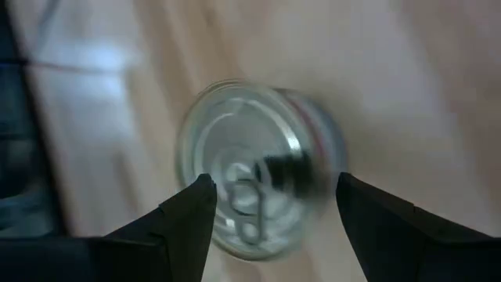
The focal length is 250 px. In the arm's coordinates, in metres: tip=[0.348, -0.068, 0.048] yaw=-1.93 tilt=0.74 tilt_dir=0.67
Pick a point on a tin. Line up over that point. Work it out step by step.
Tin: at (258, 199)
Going straight down, the gripper lands at: (280, 186)
Error right in the picture ≈ -0.010 m
Error up in the picture ≈ -0.007 m
Picture right, in the arm's axes = (cos(yaw), sin(yaw)) = (cos(-1.93), sin(-1.93)) = (-0.352, -0.936)
Picture up, in the arm's axes = (-sin(yaw), cos(yaw)) = (0.936, -0.352)
Move = error right · picture right + error up · picture up = -0.010 · (-0.352, -0.936) + (-0.007) · (0.936, -0.352) = (-0.003, 0.012) m
New position = tip + move = (0.348, -0.068) + (-0.003, 0.012) = (0.345, -0.056) m
Length of the move = √((-0.003)² + 0.012²) = 0.012 m
Already lined up (within 0.02 m)? 0.012 < 0.02, so yes
